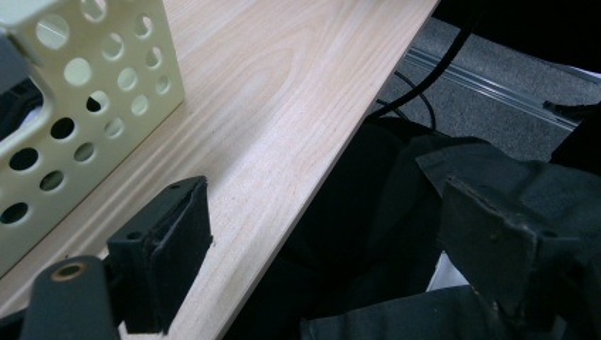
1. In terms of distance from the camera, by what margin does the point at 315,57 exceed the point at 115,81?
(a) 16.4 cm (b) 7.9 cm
(b) 7.9 cm
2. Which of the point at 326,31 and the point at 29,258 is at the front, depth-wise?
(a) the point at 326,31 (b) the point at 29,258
(b) the point at 29,258
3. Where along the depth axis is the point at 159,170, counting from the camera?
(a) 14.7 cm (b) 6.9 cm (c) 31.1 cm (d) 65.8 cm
(a) 14.7 cm
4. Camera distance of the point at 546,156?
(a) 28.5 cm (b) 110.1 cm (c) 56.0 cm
(b) 110.1 cm
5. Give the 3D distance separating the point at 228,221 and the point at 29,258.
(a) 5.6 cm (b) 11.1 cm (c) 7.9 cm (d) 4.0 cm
(c) 7.9 cm
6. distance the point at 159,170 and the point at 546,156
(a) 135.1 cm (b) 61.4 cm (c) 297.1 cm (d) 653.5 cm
(a) 135.1 cm
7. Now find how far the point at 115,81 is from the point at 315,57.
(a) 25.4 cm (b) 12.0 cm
(b) 12.0 cm
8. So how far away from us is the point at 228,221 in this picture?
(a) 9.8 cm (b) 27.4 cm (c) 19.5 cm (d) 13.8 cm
(d) 13.8 cm
